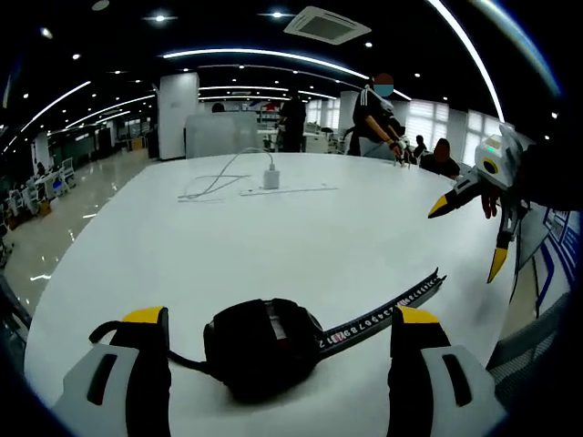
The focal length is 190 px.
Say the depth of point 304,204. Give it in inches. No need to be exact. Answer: Roughly 18 in.
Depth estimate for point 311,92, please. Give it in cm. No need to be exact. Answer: It's about 505 cm away.
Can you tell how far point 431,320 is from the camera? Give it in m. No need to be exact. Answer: Looks like 0.07 m.
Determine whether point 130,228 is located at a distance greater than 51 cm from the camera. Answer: Nope
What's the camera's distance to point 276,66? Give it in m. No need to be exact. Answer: Roughly 3.56 m from the viewpoint.
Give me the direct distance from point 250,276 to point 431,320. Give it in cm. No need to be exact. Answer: Close to 22 cm.
